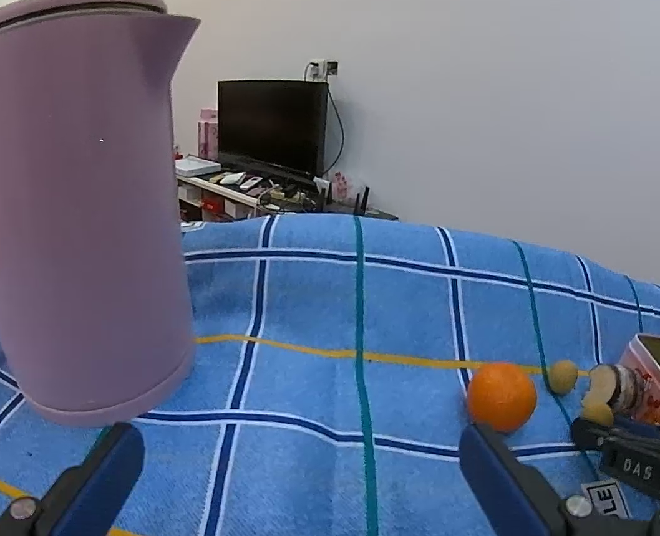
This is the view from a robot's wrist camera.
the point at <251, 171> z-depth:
195.2 centimetres
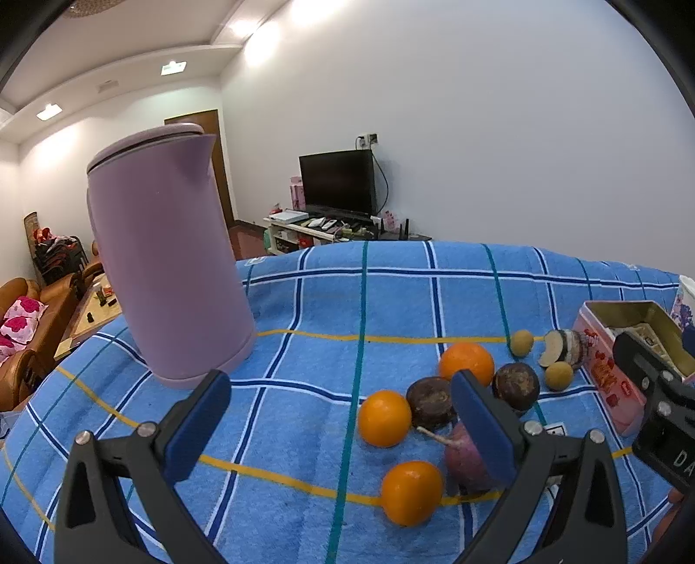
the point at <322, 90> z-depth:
165.0 centimetres
